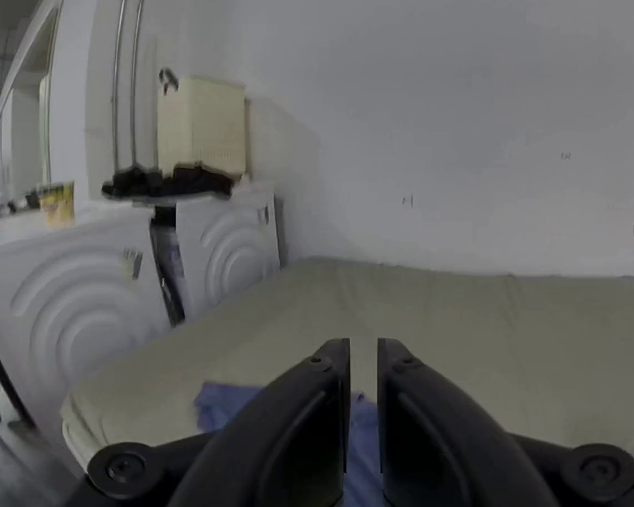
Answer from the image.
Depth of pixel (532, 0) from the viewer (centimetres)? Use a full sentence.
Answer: Measured from the camera, pixel (532, 0) is 75.6 centimetres away.
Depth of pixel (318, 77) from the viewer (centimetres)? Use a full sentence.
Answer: Measured from the camera, pixel (318, 77) is 130.2 centimetres away.
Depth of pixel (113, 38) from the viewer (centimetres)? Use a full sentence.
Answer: Measured from the camera, pixel (113, 38) is 131.9 centimetres away.
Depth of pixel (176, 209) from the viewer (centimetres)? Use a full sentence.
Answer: Measured from the camera, pixel (176, 209) is 96.3 centimetres away.
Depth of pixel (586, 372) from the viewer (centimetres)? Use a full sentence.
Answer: Measured from the camera, pixel (586, 372) is 49.2 centimetres away.
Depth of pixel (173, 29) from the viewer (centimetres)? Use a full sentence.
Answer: Measured from the camera, pixel (173, 29) is 159.8 centimetres away.
